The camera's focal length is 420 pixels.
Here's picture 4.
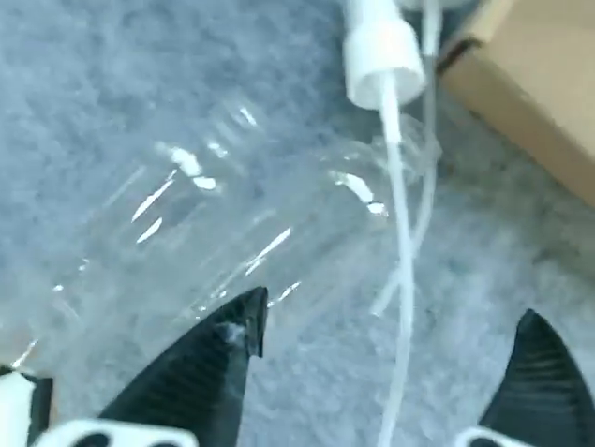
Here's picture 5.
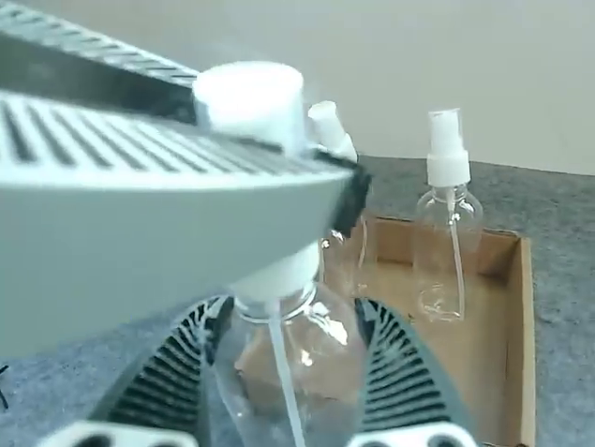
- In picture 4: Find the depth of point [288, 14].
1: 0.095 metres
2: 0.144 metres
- 2
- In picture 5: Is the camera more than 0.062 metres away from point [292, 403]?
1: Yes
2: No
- 1
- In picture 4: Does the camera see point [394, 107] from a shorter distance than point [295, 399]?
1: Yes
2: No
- 1
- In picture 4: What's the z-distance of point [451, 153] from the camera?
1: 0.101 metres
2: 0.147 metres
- 2
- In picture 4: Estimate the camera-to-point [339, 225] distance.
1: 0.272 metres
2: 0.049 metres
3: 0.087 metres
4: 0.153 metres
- 4
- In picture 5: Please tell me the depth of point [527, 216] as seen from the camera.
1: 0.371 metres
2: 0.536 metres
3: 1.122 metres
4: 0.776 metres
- 1
